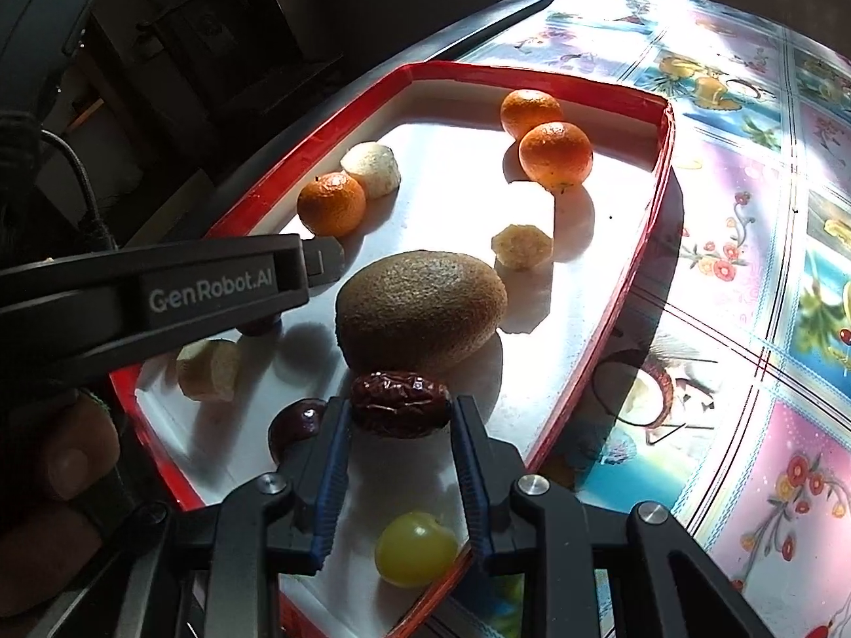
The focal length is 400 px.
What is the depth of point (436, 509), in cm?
12.3
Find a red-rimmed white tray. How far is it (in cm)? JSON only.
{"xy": [434, 111], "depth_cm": 26.3}
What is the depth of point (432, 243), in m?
0.192
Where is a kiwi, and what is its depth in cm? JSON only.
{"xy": [422, 310], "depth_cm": 12.8}
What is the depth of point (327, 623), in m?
0.107
